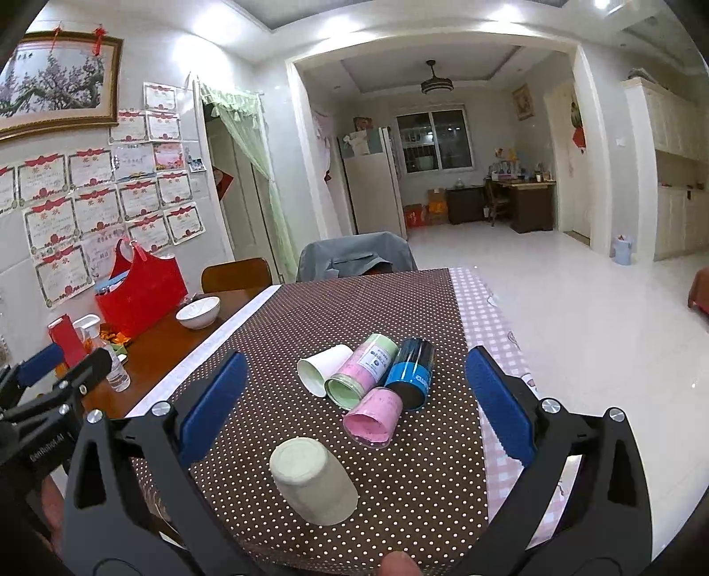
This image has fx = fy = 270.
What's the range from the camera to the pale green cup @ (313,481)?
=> 19.1 centimetres
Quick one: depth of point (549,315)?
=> 159.2 centimetres
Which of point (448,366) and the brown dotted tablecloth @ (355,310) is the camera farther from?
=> The brown dotted tablecloth @ (355,310)
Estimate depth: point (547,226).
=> 331.8 centimetres
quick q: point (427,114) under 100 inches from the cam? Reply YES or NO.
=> NO
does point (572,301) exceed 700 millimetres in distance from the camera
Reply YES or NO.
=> YES
